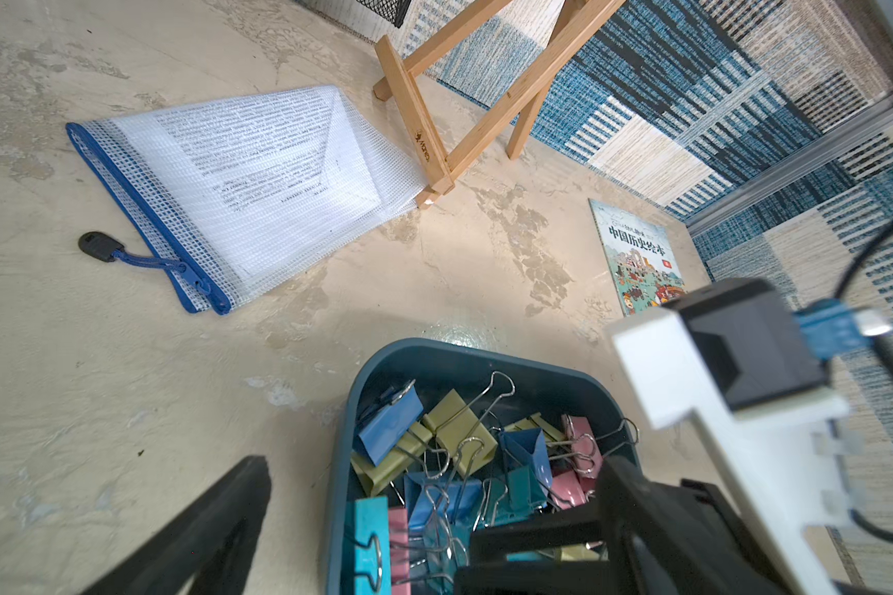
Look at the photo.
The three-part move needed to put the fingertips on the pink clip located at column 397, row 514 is 1.0 inches left, 5.1 inches down and 2.5 inches forward.
